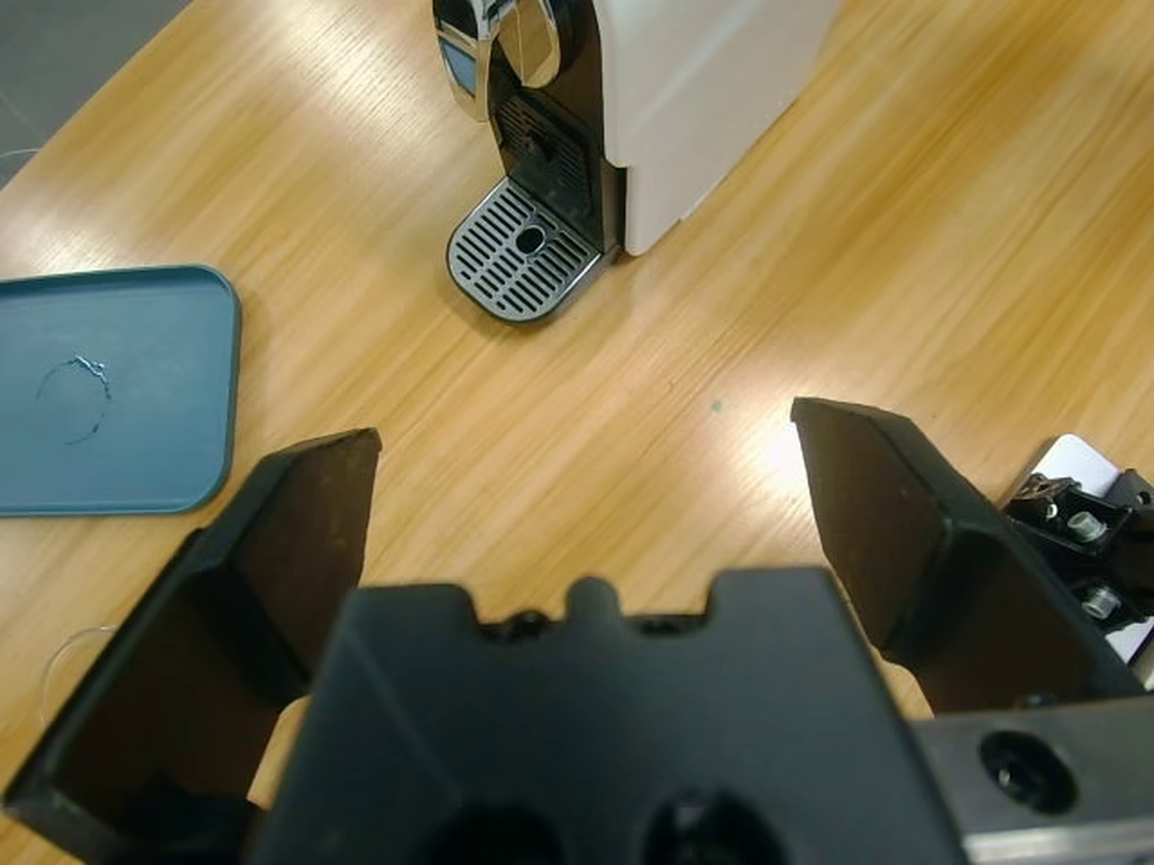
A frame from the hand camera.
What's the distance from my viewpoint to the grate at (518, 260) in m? 0.340 m.
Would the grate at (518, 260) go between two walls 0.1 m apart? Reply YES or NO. YES.
